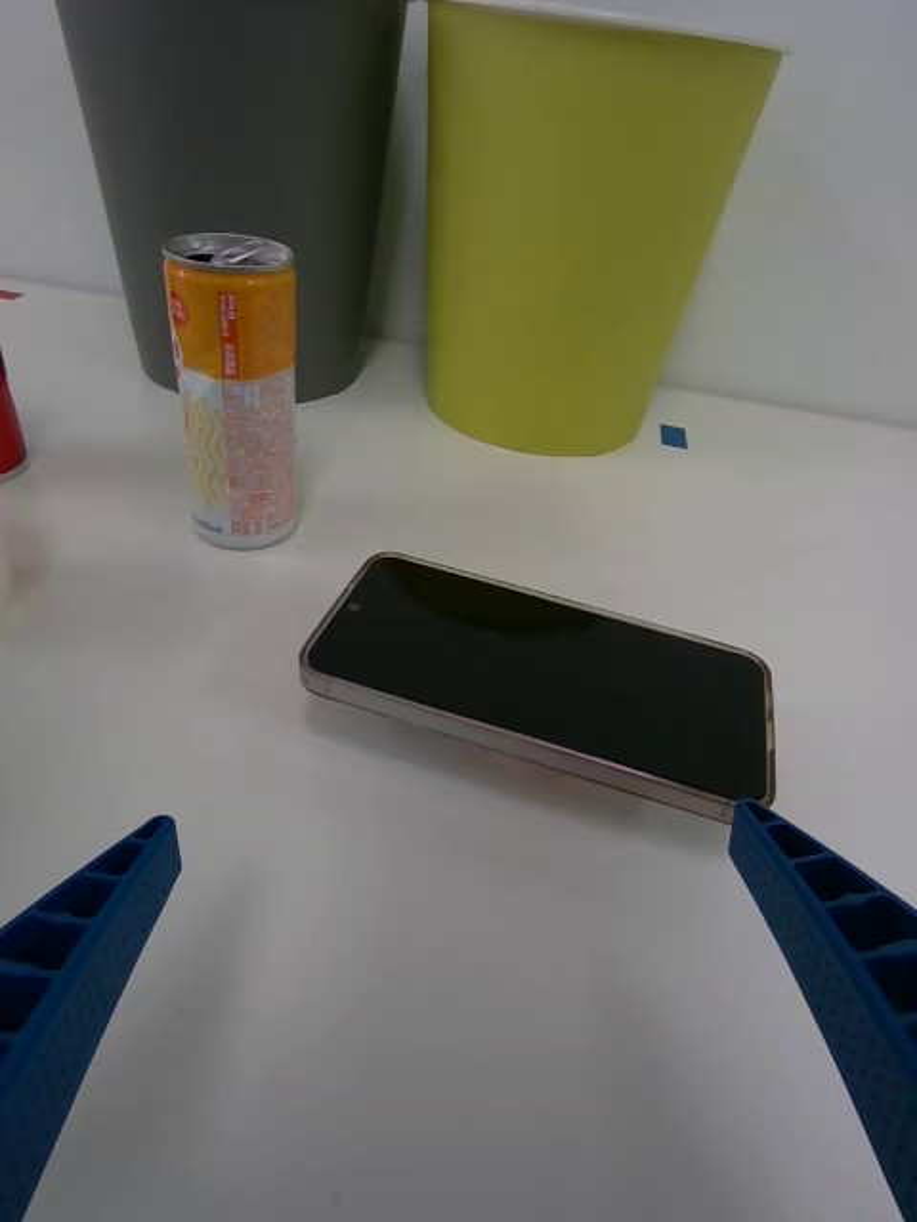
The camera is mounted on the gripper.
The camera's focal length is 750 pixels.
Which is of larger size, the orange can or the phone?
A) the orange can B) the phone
B) the phone
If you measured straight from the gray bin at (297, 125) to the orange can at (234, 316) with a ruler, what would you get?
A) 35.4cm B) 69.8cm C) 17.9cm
C) 17.9cm
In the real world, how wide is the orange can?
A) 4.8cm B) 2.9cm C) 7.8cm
A) 4.8cm
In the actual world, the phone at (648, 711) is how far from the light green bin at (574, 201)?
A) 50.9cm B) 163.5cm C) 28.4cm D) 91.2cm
C) 28.4cm
